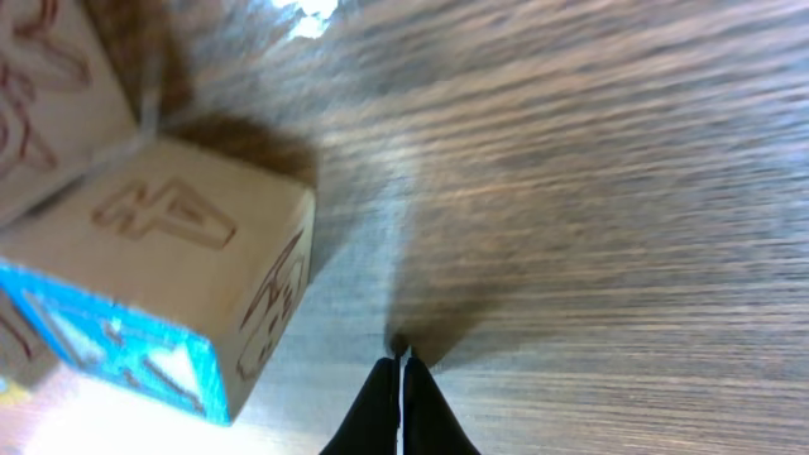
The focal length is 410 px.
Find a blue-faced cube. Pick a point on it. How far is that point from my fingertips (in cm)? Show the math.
Where the fingertips would meet: pixel (399, 376), depth ≈ 9.5 cm
Blue-faced cube: pixel (156, 267), depth ≈ 5.0 cm
Ahead = object depth - fingertip depth = 5.0 - 9.5 = -4.5 cm
Right of the fingertips ≈ -3.0 cm
Down from the fingertips ≈ -3.0 cm
Total distance = sqrt(ahead^2 + right^2 + down^2) = sqrt((-4.5)^2 + (-3.0)^2 + (-3.0)^2) = 6.2 cm
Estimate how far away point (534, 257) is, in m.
0.065
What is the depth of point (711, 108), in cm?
4.5
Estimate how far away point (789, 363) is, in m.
0.067
